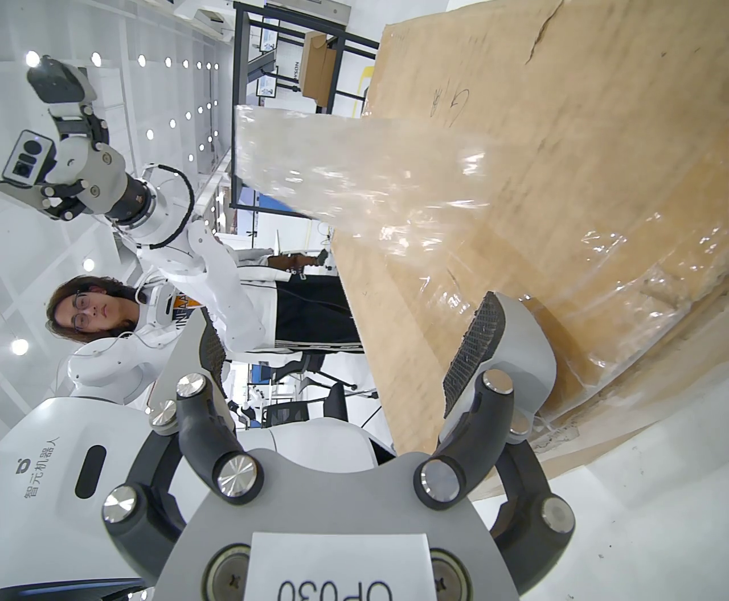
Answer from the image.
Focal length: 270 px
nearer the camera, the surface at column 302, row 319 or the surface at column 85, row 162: surface at column 85, row 162
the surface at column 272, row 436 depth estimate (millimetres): 515
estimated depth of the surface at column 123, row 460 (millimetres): 379
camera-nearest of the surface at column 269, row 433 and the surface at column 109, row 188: surface at column 109, row 188
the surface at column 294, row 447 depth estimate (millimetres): 497
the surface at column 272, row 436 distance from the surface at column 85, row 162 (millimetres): 493
